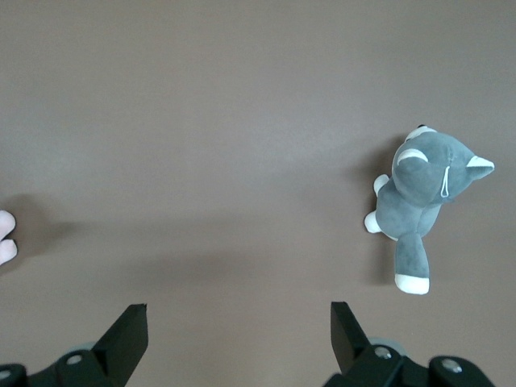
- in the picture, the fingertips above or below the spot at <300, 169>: Below.
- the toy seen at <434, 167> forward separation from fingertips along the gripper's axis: 11.4 inches.
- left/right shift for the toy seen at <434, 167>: 10.4 inches to the right.
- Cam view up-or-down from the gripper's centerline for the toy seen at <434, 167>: Up.
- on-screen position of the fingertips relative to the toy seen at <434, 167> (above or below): Below.
